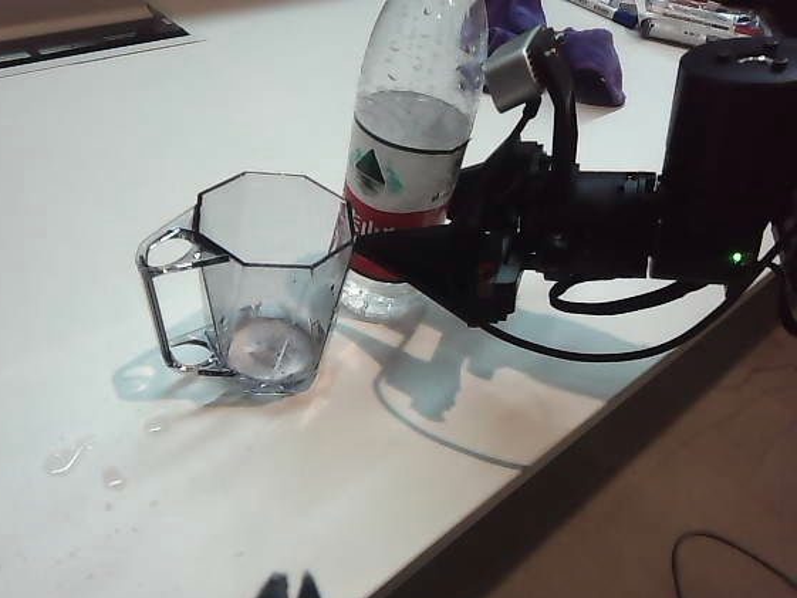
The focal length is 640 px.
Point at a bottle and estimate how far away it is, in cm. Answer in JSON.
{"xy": [419, 85], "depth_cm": 31.0}
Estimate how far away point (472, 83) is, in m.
0.321
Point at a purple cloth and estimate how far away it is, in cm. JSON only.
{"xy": [590, 53], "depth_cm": 66.5}
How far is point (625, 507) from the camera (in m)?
1.135
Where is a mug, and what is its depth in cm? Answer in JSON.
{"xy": [267, 235], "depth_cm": 35.2}
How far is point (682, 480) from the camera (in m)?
1.193
